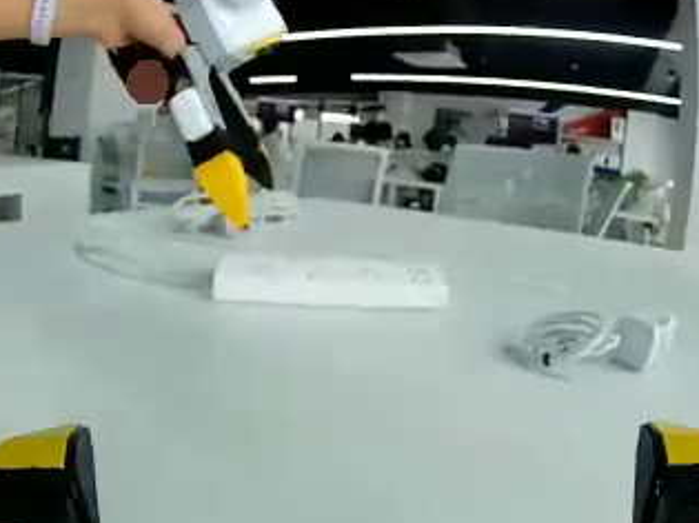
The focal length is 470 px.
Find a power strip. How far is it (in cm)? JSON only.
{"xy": [247, 278], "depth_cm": 38.5}
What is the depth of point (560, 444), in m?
0.20
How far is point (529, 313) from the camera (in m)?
0.41
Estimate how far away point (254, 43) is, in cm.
32.8
